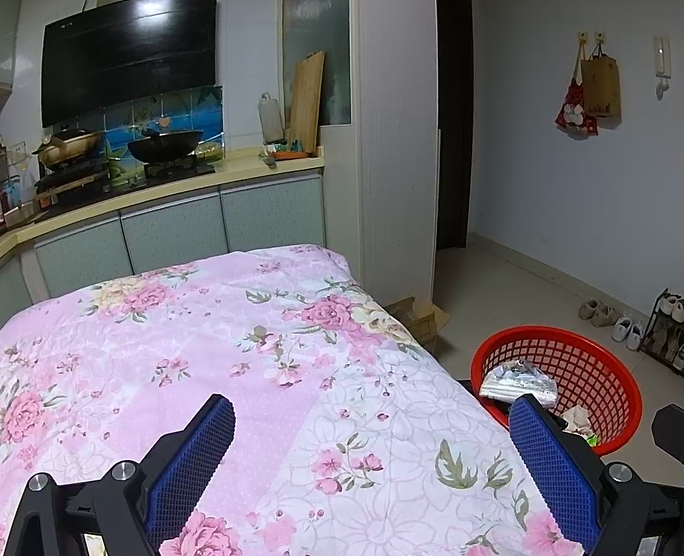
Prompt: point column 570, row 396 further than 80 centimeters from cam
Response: No

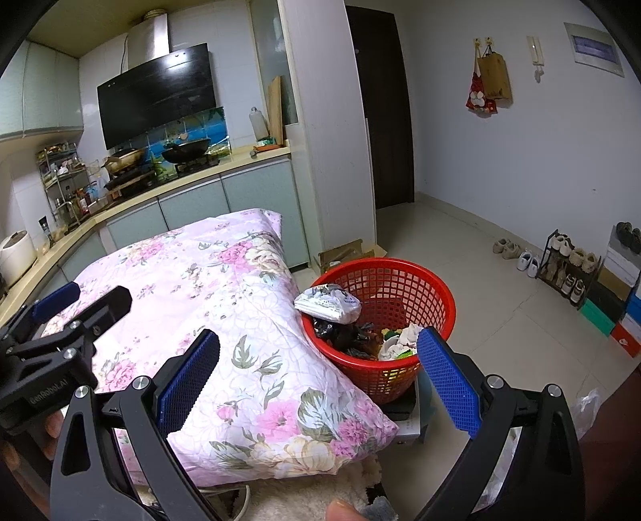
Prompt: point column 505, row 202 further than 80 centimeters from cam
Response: Yes

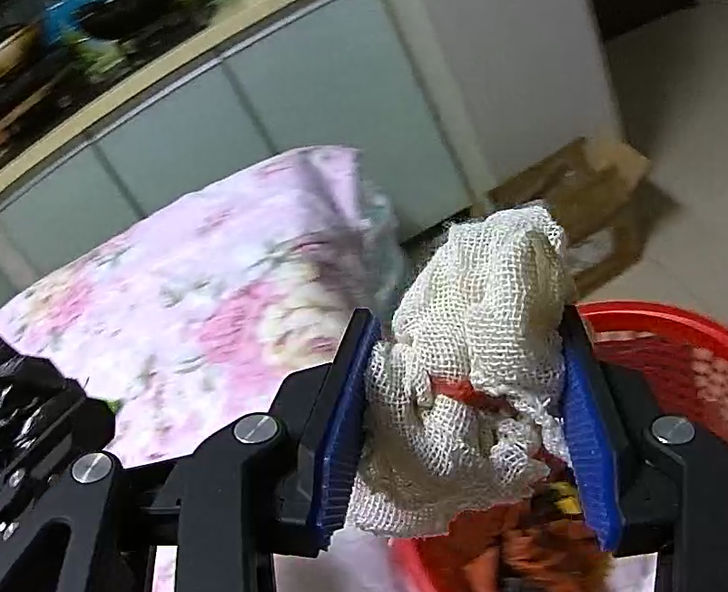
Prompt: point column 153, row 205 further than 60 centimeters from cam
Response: Yes

